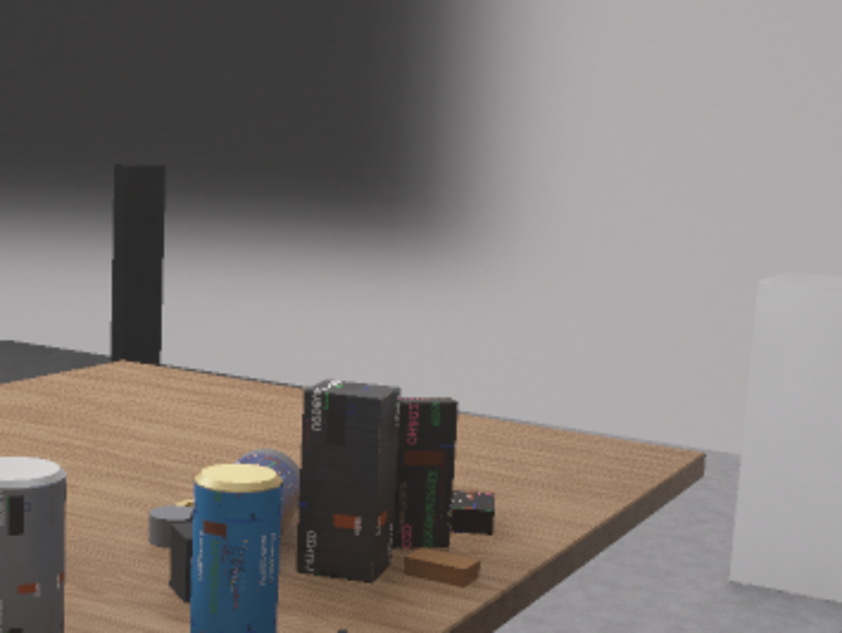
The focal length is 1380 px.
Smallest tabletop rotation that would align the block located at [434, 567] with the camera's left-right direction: 27 degrees
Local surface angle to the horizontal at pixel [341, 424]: 90 degrees
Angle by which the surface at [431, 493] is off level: 90 degrees
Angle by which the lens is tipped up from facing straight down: 82 degrees
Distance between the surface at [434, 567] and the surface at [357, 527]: 6.9 centimeters
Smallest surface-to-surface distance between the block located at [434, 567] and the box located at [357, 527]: 1.6 centimeters
